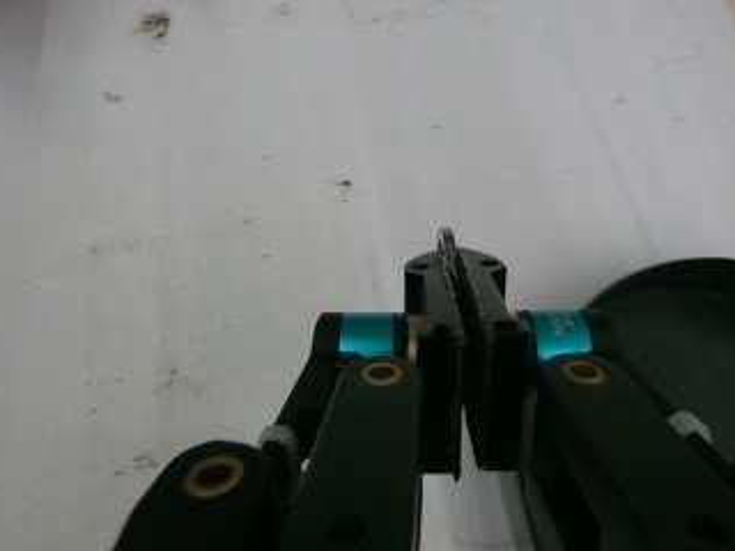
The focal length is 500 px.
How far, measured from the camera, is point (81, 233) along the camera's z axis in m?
0.239

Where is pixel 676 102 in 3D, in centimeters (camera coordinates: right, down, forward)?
(16.9, -9.5, 26.1)

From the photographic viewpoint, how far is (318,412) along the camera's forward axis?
76 millimetres

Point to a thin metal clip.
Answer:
(449, 253)

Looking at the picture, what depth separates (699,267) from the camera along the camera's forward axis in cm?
19.3

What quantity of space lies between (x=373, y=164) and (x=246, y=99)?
0.260ft

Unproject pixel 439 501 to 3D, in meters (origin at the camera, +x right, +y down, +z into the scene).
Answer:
(0.028, 0.086, 0.187)

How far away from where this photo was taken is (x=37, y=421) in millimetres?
206

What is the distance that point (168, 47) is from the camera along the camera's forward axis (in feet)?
0.940

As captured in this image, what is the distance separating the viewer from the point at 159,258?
0.764 ft

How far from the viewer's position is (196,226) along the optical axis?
23.9 centimetres

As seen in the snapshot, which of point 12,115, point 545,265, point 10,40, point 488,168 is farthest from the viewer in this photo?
point 10,40

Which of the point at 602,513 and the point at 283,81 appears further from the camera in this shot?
the point at 283,81

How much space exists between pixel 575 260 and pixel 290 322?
132 millimetres

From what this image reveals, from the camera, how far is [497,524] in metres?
0.183

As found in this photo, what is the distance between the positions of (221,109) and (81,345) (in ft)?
0.442

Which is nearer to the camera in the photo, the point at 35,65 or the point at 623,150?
the point at 623,150

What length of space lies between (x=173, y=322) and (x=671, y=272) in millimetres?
209
